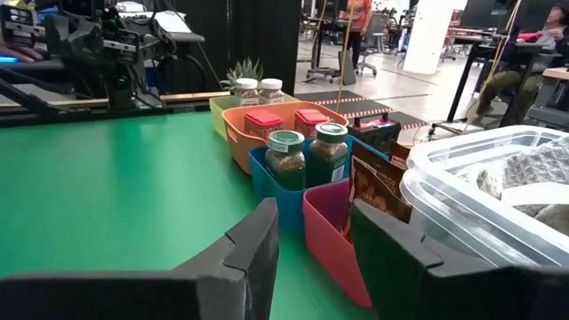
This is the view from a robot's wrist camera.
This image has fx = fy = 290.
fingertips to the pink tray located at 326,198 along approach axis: 21 cm
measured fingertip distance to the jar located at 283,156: 24 cm
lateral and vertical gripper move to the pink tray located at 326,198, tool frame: Right by 3 cm, down by 11 cm
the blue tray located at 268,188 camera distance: 37 cm
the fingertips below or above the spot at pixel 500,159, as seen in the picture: Below
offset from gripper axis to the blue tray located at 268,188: Left by 4 cm, down by 11 cm
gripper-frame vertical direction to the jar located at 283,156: Down
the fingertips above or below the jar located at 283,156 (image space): Below
